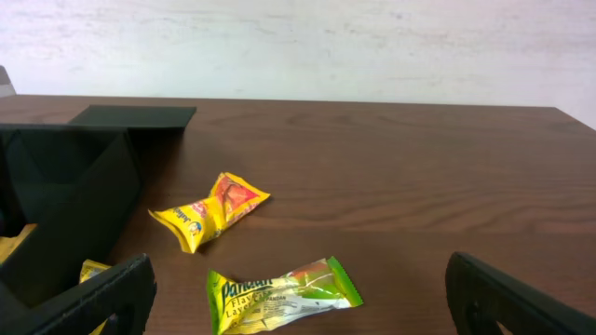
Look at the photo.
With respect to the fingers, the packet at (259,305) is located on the left.
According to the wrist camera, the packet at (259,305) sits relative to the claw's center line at 12.3 cm down.
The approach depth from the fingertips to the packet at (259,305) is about 9.4 cm.
